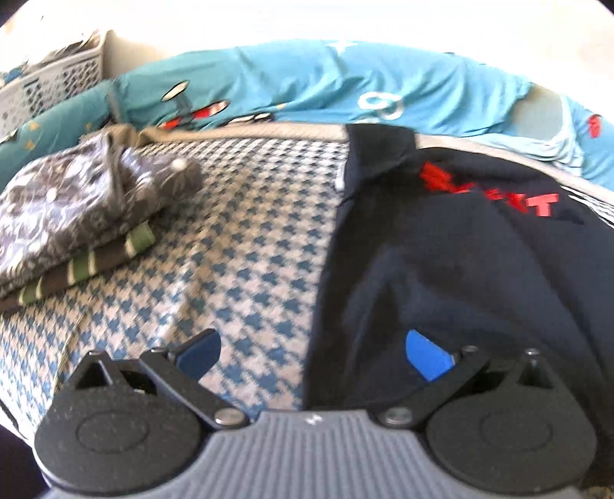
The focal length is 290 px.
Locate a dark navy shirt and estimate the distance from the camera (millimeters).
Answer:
(453,245), 249 millimeters

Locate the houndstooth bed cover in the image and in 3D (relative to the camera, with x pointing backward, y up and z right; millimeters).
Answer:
(238, 238), at (-271, 25, -73)

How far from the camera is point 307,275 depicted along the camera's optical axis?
239mm

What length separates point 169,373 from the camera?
0.251ft

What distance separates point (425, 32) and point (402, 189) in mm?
373

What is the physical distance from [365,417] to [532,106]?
0.569 m

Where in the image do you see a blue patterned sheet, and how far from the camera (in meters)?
(345, 88), 0.404 meters

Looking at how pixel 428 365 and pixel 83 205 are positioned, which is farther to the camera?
pixel 83 205

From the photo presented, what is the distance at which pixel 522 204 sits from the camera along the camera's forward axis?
0.939 ft

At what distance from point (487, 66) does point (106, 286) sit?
0.635m

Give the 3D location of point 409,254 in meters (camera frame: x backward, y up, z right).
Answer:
(-0.242, 0.008, 0.085)

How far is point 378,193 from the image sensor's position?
10.57 inches

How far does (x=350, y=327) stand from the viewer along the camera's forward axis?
196 millimetres

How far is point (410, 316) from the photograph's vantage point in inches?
7.91

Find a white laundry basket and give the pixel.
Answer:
(42, 88)

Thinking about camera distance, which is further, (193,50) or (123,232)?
(193,50)

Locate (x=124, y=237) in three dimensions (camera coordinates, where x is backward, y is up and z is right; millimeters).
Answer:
(-245, 27, -192)

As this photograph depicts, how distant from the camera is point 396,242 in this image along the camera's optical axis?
0.251 m

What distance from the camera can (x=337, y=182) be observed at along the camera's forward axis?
1.104 feet

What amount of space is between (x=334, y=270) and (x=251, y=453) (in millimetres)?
188

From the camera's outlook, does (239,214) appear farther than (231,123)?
No
